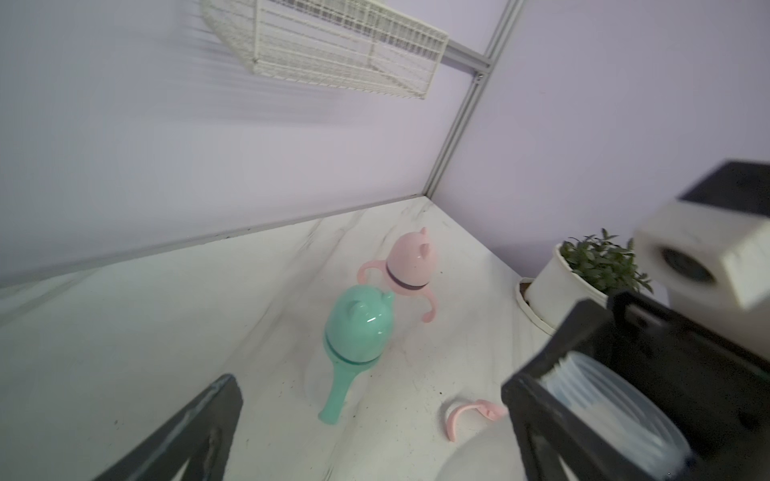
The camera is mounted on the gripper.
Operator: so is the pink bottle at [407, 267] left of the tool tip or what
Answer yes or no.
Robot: no
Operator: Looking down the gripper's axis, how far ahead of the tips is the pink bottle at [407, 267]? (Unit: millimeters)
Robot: 247
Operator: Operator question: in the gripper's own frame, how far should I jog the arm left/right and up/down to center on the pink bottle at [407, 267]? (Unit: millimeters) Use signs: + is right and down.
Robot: 39, 112
